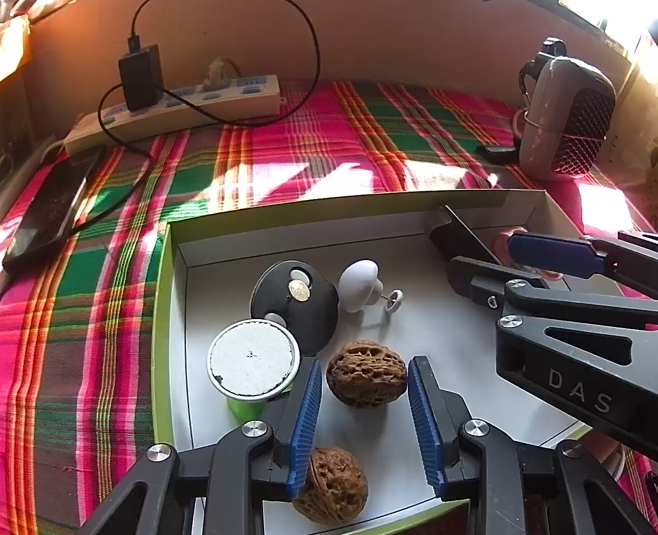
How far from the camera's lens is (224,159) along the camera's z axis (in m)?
0.247

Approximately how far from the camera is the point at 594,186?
11.46 inches

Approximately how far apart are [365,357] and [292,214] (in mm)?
83

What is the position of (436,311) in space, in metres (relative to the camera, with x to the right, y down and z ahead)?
(0.056, 0.023, 0.163)

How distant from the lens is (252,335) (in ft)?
0.377

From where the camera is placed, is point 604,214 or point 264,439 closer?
point 264,439

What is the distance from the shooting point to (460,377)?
0.139 m

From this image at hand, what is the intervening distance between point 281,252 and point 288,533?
0.141 meters

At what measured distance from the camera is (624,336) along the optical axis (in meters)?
0.055

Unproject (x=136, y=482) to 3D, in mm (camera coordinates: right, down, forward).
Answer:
(-48, 50, 55)

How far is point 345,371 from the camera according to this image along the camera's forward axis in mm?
114

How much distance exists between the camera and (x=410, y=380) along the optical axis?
0.108m

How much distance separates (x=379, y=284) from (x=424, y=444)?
0.083 meters

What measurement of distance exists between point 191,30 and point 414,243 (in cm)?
39.2

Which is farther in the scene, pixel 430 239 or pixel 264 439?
pixel 430 239

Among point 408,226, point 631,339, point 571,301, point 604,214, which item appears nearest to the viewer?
point 631,339

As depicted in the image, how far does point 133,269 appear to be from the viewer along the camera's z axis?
172 millimetres

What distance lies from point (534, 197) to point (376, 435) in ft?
0.611

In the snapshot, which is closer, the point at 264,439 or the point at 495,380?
the point at 264,439

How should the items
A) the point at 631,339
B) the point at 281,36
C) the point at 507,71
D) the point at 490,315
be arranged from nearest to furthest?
the point at 631,339 < the point at 490,315 < the point at 281,36 < the point at 507,71

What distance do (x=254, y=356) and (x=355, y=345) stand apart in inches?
1.56

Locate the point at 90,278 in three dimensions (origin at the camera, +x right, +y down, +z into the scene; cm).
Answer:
(-15.4, 0.5, 16.8)

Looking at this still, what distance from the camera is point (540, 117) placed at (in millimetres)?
222
